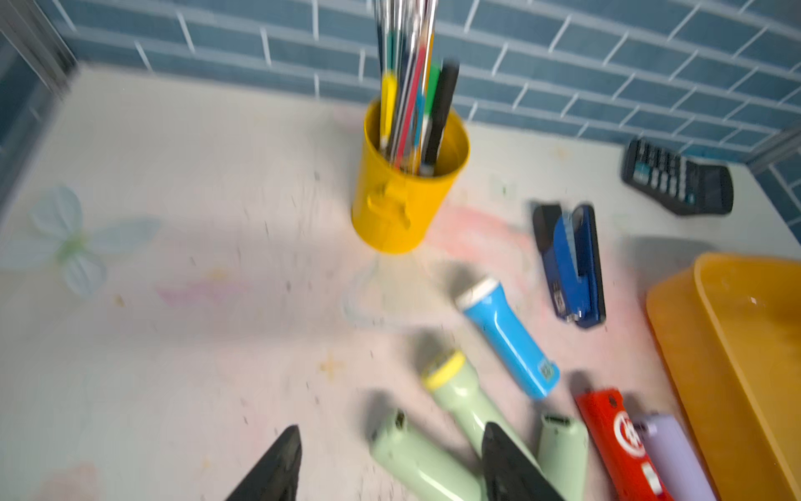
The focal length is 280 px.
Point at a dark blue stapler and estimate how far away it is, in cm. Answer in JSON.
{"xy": [565, 235], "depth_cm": 34.5}
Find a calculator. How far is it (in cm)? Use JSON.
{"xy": [691, 186], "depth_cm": 45.0}
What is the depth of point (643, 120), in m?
0.47
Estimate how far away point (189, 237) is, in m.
0.28
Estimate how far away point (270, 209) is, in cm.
31.1
